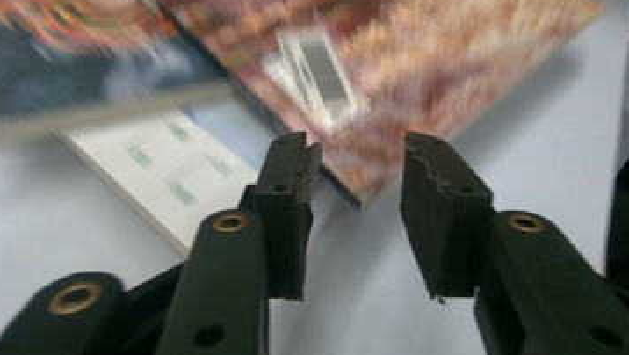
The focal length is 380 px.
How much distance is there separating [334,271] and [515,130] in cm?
11.1

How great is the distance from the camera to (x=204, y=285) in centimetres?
5.8

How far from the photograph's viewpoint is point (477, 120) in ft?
0.566

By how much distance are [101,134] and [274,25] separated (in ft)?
0.236

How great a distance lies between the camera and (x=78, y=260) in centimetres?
12.1

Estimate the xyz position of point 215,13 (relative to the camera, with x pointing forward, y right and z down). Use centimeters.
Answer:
(14.4, -3.7, -6.2)

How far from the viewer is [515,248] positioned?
0.062m

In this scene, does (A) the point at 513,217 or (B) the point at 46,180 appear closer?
(A) the point at 513,217

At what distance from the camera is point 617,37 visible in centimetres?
22.6

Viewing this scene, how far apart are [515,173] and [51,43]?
0.185m

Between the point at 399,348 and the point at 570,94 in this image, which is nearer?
the point at 399,348

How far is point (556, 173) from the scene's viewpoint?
16.1 centimetres

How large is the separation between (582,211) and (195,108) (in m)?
0.158

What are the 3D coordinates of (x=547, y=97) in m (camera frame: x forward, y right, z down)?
(0.188, 0.119, -0.041)

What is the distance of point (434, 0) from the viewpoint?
0.526 feet

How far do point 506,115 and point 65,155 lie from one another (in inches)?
7.37

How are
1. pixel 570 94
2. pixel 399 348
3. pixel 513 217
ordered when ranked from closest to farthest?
pixel 513 217 → pixel 399 348 → pixel 570 94

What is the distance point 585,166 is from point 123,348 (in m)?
0.189

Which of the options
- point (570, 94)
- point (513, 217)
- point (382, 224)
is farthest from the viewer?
point (570, 94)

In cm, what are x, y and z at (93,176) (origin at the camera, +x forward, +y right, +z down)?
(13.8, -7.8, 0.0)

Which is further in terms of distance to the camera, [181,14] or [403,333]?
[181,14]

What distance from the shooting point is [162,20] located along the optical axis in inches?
5.86

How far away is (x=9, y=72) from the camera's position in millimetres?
126
